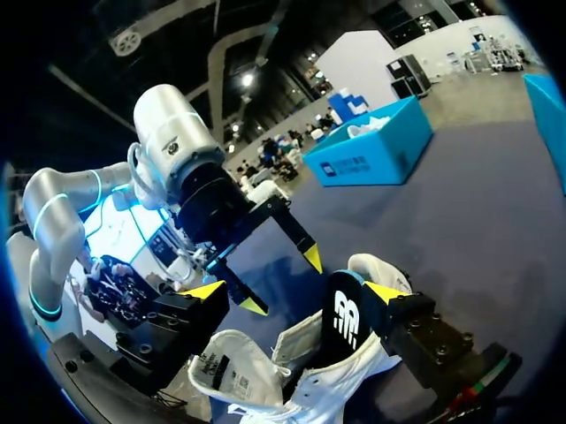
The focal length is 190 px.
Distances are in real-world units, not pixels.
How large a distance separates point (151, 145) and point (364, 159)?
1.444 ft

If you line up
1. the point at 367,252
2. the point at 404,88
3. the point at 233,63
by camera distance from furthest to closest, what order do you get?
1. the point at 233,63
2. the point at 404,88
3. the point at 367,252

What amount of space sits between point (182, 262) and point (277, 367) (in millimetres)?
4650

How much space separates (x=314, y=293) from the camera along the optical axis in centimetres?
31.8

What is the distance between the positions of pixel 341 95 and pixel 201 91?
4.589 m

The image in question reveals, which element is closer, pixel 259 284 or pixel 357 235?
pixel 357 235

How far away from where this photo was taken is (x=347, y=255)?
1.118 ft

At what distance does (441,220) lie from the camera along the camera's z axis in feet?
0.781

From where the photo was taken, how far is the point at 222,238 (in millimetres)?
207

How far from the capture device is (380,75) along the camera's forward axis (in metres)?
3.898

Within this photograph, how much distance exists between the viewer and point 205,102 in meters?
5.140

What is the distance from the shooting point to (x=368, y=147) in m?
0.388

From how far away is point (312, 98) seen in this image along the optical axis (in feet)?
19.249

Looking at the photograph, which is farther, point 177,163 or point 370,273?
point 177,163

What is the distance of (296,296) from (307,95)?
7271 mm

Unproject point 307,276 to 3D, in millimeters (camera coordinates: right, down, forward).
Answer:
(25, 121, 371)

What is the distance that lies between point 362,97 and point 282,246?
4.046 meters

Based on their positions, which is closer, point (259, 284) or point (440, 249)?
point (440, 249)

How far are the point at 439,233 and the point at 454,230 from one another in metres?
0.027

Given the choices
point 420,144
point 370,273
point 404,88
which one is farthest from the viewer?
point 404,88

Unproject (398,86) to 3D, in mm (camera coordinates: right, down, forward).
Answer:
(2945, -3755, 3722)

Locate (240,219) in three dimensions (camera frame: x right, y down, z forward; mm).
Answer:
(-61, 2, 204)

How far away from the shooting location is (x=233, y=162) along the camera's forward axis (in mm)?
6368
